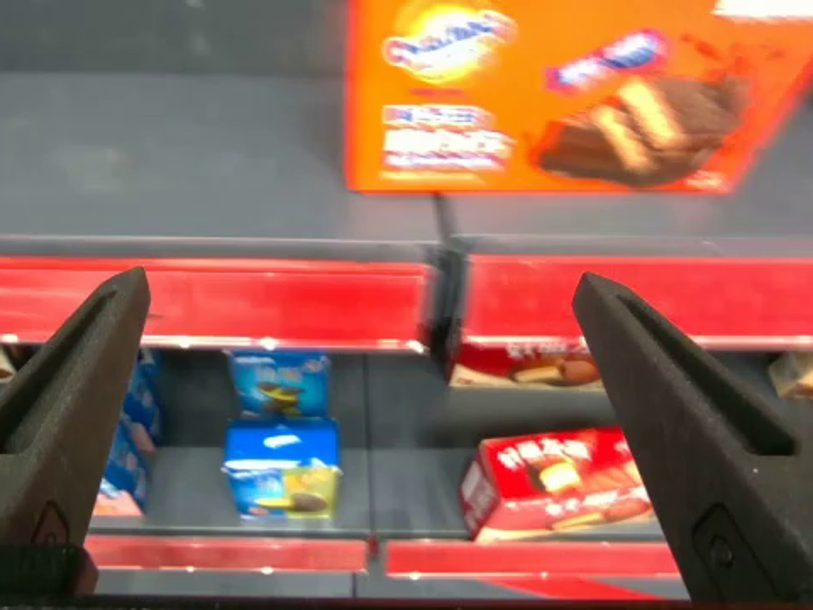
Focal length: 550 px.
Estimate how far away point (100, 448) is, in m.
0.096
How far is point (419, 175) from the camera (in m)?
0.252
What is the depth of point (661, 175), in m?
0.250
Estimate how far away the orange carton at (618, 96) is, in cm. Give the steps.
Actual size ~ 18.1 cm
Opposite edges: (348, 96), (801, 96)
Size in pixels = 801 - 348 = 453 px
Distance = focal length * actual size / size in pixels = 550 * 18.1 / 453 = 22.0 cm
